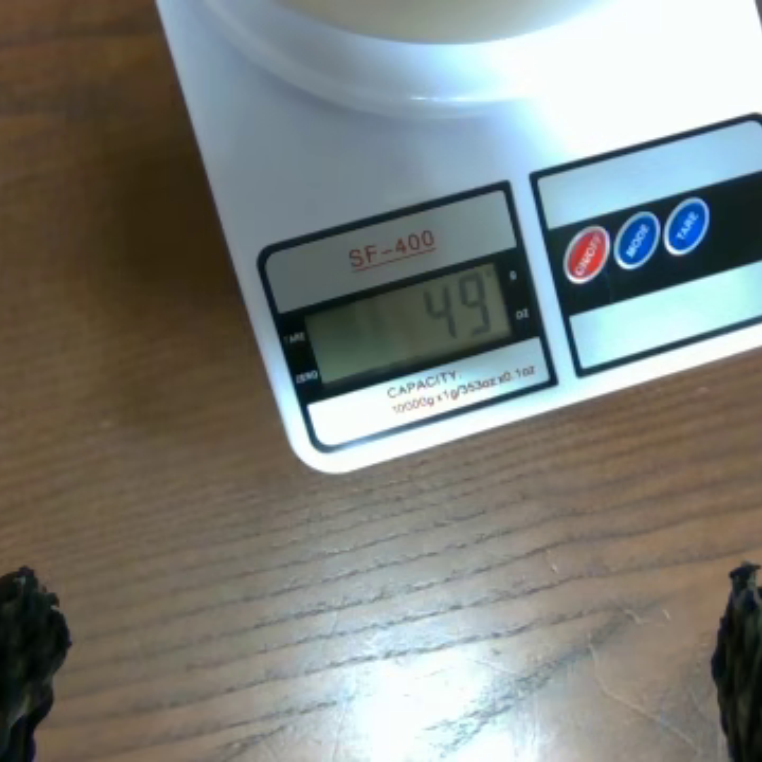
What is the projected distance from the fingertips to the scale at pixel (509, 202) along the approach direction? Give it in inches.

4.3 in.

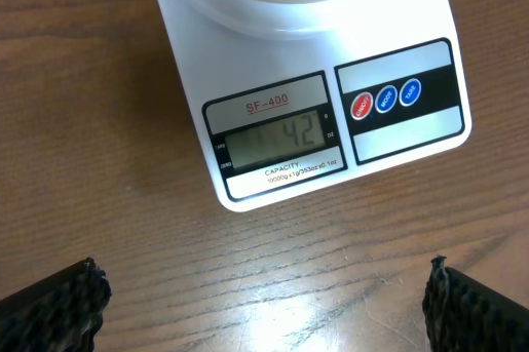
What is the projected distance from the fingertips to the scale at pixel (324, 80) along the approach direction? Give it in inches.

4.3 in.

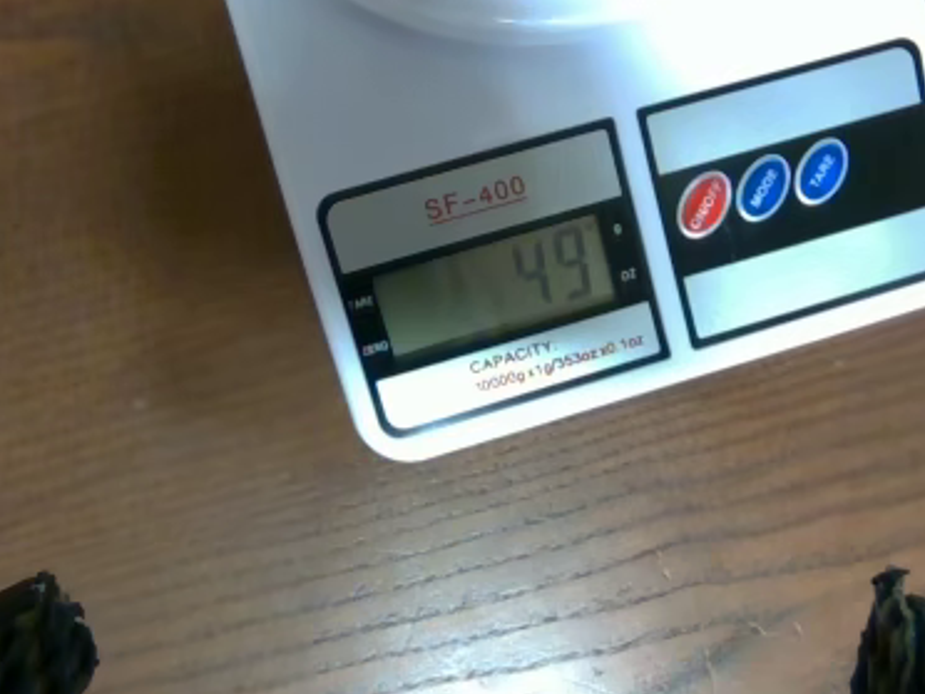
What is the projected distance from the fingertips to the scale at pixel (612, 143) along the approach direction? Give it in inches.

4.3 in.

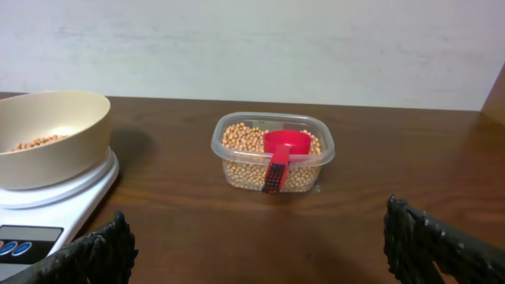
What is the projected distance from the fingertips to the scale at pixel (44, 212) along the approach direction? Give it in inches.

5.8 in.

